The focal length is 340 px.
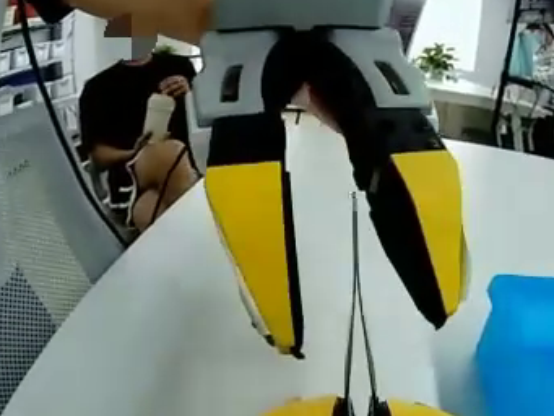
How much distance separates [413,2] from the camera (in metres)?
0.648

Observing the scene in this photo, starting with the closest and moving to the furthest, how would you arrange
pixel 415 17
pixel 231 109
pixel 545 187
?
1. pixel 231 109
2. pixel 545 187
3. pixel 415 17

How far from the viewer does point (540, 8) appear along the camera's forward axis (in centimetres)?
113.9

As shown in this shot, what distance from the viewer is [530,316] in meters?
0.148

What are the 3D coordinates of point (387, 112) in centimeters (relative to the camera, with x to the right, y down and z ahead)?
(3.6, -3.3, 10.9)

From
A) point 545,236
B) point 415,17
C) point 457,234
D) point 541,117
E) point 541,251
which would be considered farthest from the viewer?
point 541,117

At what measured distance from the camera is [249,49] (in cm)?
12.6

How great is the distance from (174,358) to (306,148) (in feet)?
1.355

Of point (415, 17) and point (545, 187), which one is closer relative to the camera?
point (545, 187)

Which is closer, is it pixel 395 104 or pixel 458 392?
pixel 395 104

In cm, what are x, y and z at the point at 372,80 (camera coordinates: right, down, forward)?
(3.3, -4.8, 11.8)

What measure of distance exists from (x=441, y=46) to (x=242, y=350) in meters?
3.157

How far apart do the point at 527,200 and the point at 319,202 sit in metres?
0.277

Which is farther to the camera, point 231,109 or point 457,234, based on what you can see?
point 231,109

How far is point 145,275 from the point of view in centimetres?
25.8

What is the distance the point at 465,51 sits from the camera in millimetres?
3366

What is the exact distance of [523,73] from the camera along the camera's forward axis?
1339mm

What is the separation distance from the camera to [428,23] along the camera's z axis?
338.3cm

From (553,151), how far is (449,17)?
2.552 meters

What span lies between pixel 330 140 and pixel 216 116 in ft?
1.643

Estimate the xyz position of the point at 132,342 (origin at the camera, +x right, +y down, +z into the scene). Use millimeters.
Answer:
(-97, 80, 195)

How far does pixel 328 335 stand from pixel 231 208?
13.6 cm

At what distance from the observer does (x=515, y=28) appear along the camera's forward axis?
127.7 centimetres
